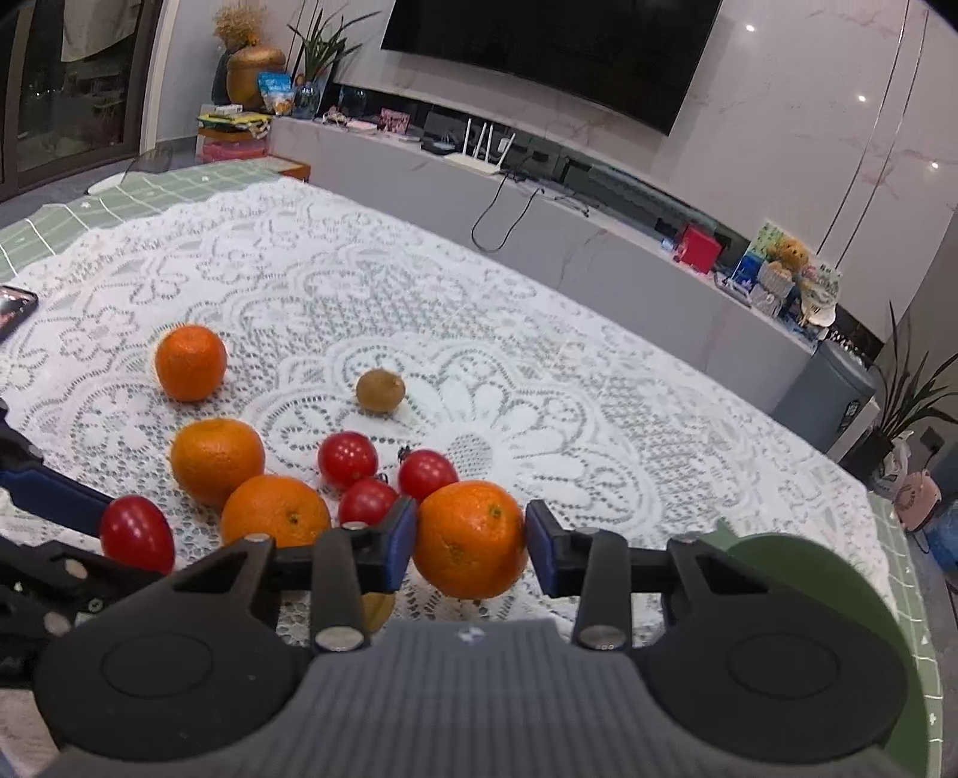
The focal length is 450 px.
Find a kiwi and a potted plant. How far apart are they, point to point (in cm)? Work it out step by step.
Kiwi: pixel (381, 390), depth: about 25.3 cm
Potted plant: pixel (324, 46), depth: about 149.0 cm
Difference in the image plane: about 174.0 cm
Depth difference = 149.0 - 25.3 = 123.7 cm
Total distance = sqrt(difference in the image plane^2 + depth difference^2) = sqrt(174.0^2 + 123.7^2) = 213.5 cm
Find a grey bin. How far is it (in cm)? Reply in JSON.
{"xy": [833, 387], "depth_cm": 103.2}
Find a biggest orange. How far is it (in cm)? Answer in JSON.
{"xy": [470, 541], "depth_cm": 13.9}
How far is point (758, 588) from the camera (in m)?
0.064
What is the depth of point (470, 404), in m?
0.295
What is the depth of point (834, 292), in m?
1.233
